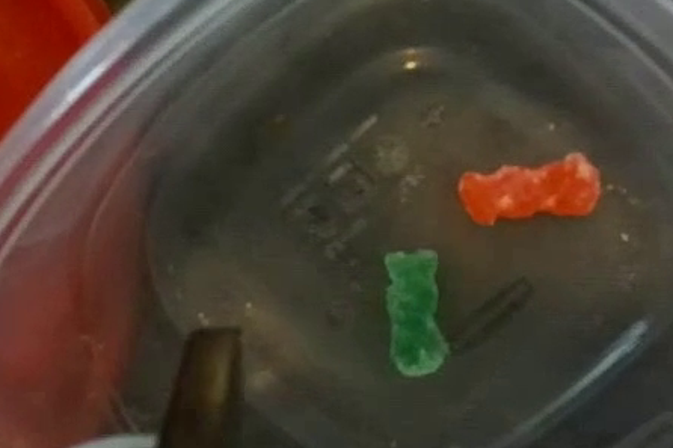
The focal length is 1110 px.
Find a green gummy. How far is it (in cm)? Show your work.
Pixel: (415, 312)
Endpoints: (406, 250), (422, 376)
Apparent span = √((422 − 406)² + (376 − 250)²) = 127 px
Physical span ≈ 3.0 cm
Depth = focal length × physical span / apparent span = 1110 × 3.0 / 127 = 26.2 cm
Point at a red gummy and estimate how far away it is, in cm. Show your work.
Pixel: (528, 190)
Endpoints: (461, 207), (602, 180)
Apparent span = √((602 − 461)² + (207 − 180)²) = 144 px
Physical span ≈ 3.1 cm
Depth = focal length × physical span / apparent span = 1110 × 3.1 / 144 = 23.9 cm
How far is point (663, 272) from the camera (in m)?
0.251
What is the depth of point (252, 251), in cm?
25.4
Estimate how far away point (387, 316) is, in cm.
25.8
